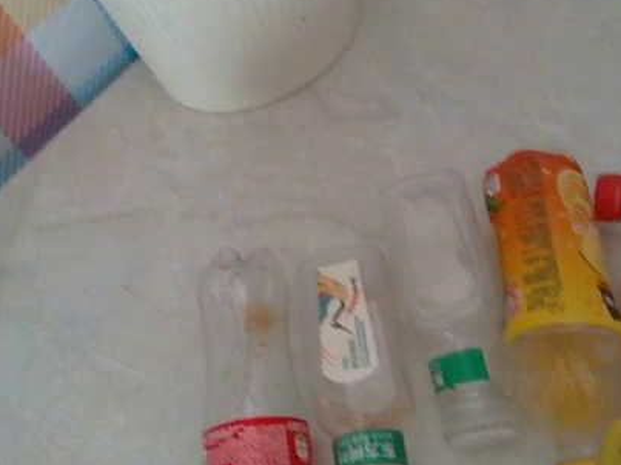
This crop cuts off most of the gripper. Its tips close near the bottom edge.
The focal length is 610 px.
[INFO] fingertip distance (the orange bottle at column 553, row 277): 273 mm
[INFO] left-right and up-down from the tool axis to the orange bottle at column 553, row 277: 142 mm right, 96 mm down
